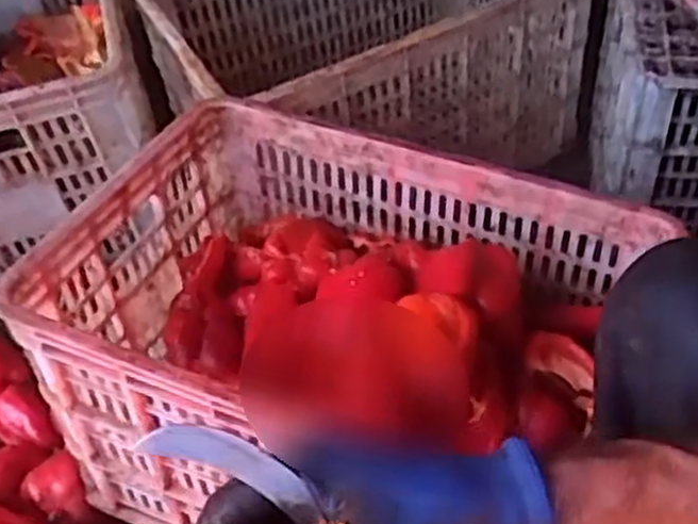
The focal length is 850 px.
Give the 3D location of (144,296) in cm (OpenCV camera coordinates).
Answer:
(-20.8, 3.9, 89.5)

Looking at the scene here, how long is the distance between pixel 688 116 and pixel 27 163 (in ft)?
2.50

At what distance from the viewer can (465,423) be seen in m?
0.70

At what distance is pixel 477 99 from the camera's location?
3.727ft

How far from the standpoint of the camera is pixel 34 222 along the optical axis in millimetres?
1116

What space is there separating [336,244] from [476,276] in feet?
0.72

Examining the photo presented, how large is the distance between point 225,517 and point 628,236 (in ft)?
1.80

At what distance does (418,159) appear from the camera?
2.766 ft

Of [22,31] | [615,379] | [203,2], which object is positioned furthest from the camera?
[22,31]

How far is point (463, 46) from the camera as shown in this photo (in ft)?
3.45

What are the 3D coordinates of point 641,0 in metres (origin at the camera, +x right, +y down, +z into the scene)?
(0.344, -0.301, 1.001)

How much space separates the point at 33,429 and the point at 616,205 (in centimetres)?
67.5

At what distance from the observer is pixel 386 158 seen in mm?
861

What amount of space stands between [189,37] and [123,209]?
492 mm

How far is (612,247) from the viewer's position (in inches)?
31.54

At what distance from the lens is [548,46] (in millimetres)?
1126

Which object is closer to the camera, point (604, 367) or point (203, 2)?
point (604, 367)

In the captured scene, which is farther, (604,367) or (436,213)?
(436,213)

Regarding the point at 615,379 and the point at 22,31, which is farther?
the point at 22,31

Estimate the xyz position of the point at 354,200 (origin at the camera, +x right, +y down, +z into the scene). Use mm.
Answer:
(9, -63, 926)

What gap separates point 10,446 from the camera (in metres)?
0.95

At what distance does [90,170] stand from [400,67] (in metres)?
0.40

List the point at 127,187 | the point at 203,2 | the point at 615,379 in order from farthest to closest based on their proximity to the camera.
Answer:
the point at 203,2 > the point at 127,187 > the point at 615,379
